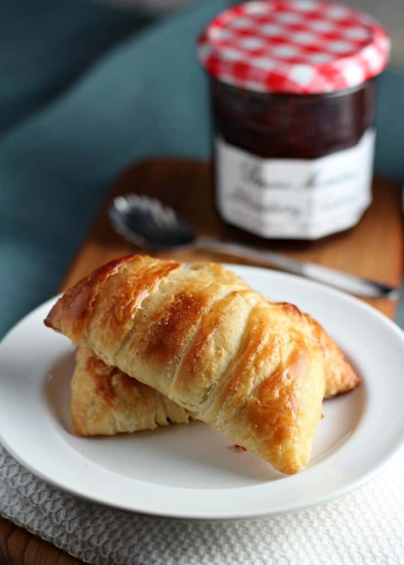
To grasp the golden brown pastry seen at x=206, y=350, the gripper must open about 4.6cm.
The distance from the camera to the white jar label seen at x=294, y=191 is 56.7cm.
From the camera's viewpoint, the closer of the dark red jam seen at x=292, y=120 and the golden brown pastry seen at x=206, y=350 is the golden brown pastry.
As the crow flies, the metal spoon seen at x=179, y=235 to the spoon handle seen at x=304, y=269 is 6.8cm.
